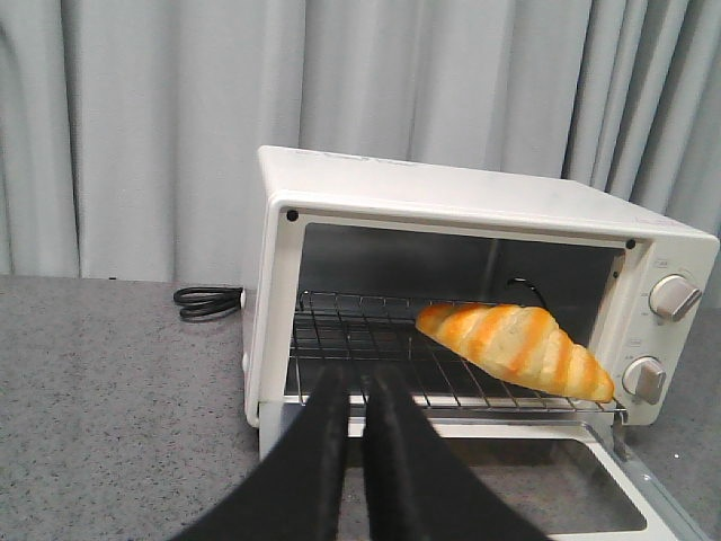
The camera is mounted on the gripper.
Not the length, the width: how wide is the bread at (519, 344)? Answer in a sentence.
It measures about 61 millimeters.
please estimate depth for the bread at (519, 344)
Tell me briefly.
Close to 416 millimeters.
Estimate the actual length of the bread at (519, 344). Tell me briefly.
Around 144 millimeters, longest side.
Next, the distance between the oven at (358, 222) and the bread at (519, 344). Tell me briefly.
155 millimeters
